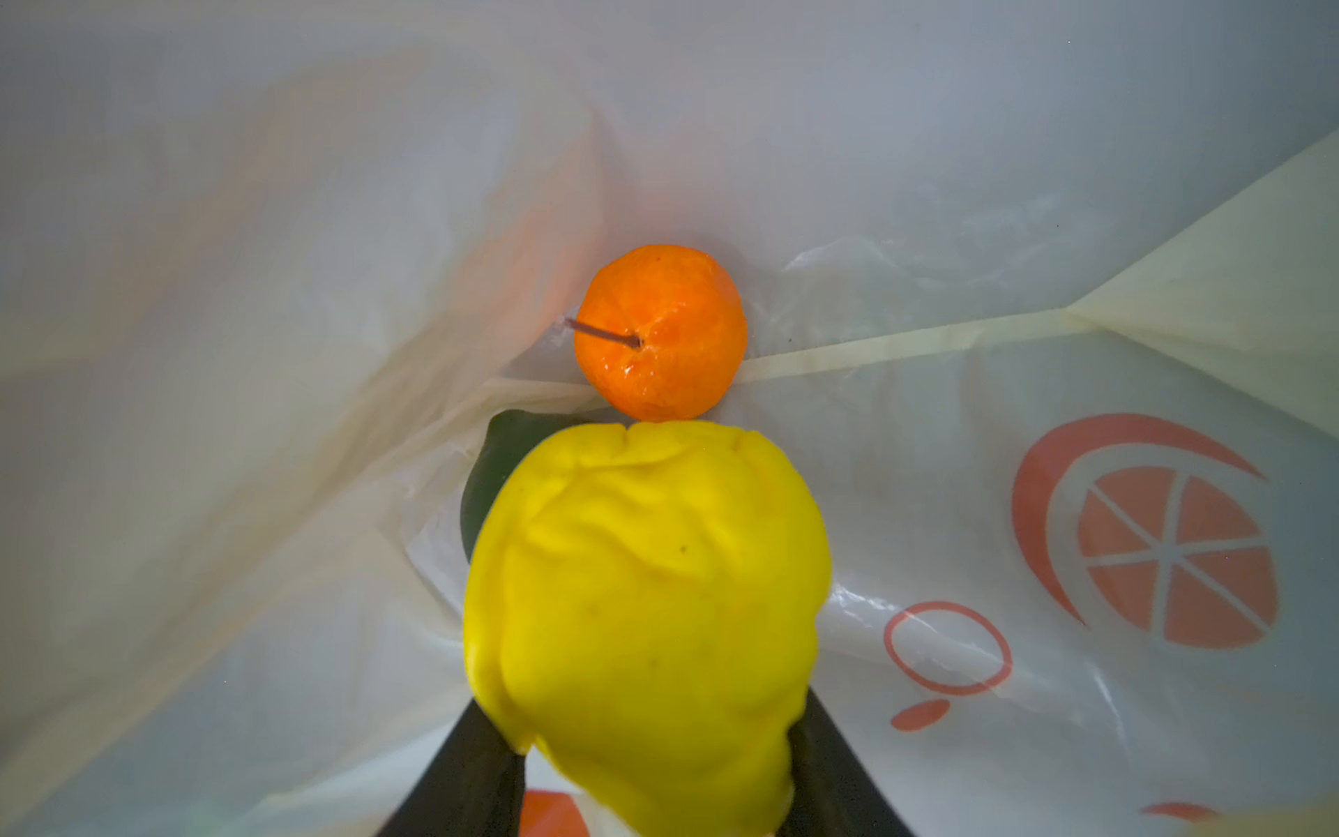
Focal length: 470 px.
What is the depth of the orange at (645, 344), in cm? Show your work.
Physical size ≈ 6.0 cm
Edge pixels: (587, 378), (738, 293)
Size in pixels = √((738 − 587)² + (378 − 293)²) = 173 px
Distance from the camera = focal length × physical size / size in pixels = 470 × 6.0 / 173 = 16.3 cm
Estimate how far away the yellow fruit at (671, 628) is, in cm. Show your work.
Physical size ≈ 5.8 cm
Edge pixels: (466, 591), (816, 655)
Size in pixels = √((816 − 466)² + (655 − 591)²) = 356 px
Distance from the camera = focal length × physical size / size in pixels = 470 × 5.8 / 356 = 7.7 cm
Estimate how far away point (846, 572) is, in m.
0.170
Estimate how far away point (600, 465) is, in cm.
8.6
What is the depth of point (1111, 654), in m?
0.145
